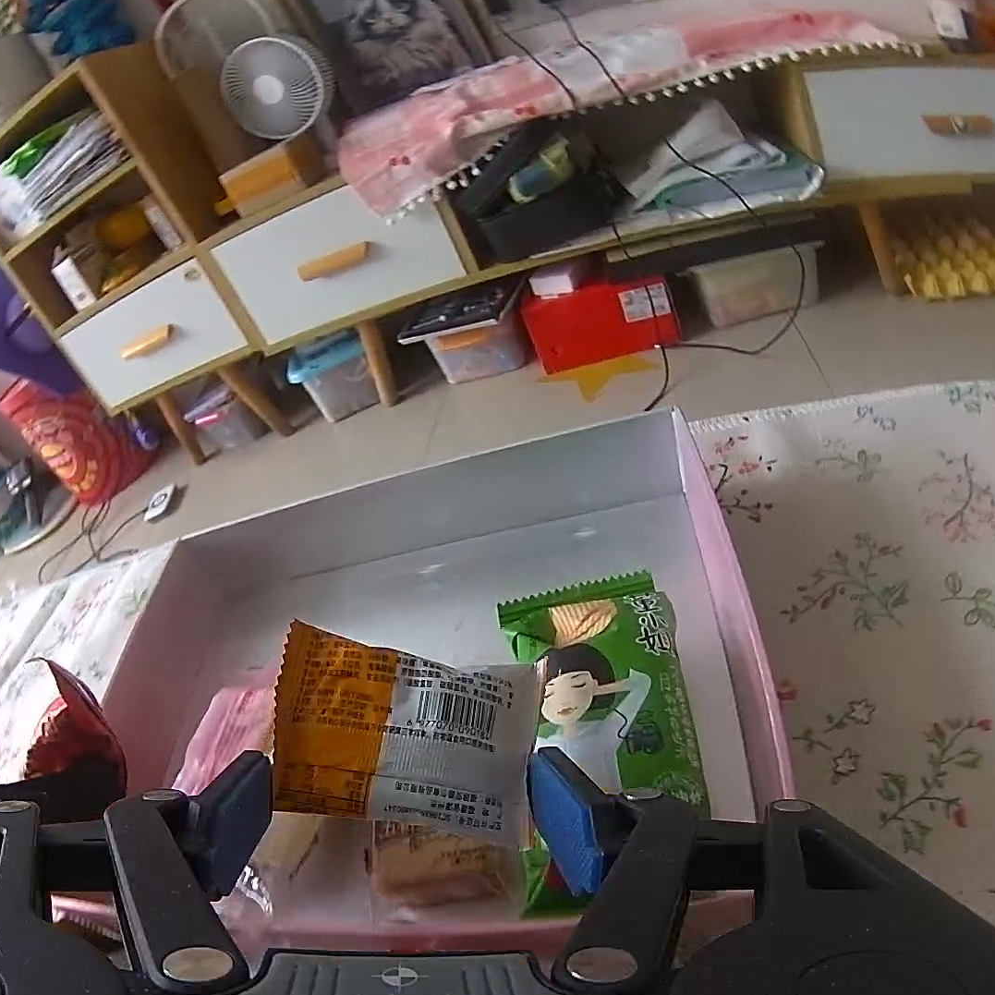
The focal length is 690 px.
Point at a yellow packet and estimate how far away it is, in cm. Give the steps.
Pixel: (378, 733)
Edge pixels: (392, 821), (418, 657)
Span in the image = √((418 − 392)² + (821 − 657)²) = 166 px
Physical span ≈ 3.7 cm
Distance from the camera = focal length × physical span / span in the image = 690 × 3.7 / 166 = 15.4 cm
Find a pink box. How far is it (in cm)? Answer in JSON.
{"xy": [408, 562], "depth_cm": 32.5}
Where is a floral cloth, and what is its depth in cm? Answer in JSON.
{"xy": [937, 549], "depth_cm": 20.7}
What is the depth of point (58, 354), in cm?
123.3
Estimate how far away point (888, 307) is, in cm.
78.8
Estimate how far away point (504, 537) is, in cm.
31.0
